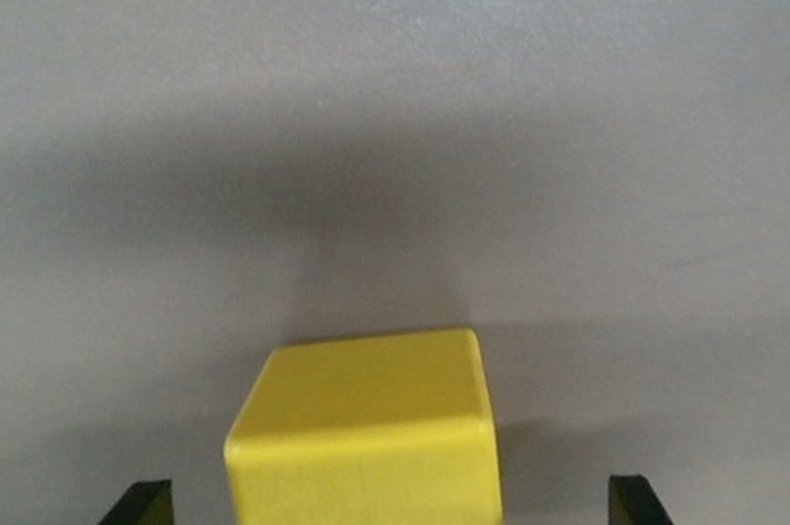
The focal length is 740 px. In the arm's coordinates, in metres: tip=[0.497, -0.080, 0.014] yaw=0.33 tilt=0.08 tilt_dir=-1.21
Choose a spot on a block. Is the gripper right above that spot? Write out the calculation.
Block: pixel (370, 518)
Spot straight below the gripper: (392, 491)
Gap right in the picture ≈ -0.002 m
Gap up in the picture ≈ 0.011 m, ignoring height (the point only appears below the landing spot because of the viewpoint)
Picture right, in the arm's axes = (cos(yaw), sin(yaw)) = (cos(0.33), sin(0.33)) = (0.946, 0.324)
Picture up, in the arm's axes = (-sin(yaw), cos(yaw)) = (-0.324, 0.946)
Move = gap right × picture right + gap up × picture up = -0.002 × (0.946, 0.324) + 0.011 × (-0.324, 0.946) = (-0.005, 0.010) m
New position = tip + move = (0.497, -0.080) + (-0.005, 0.010) = (0.492, -0.070) m
Length of the move = √((-0.005)² + 0.010²) = 0.011 m
Lined up (within 0.02 m)? 0.011 < 0.02, so yes
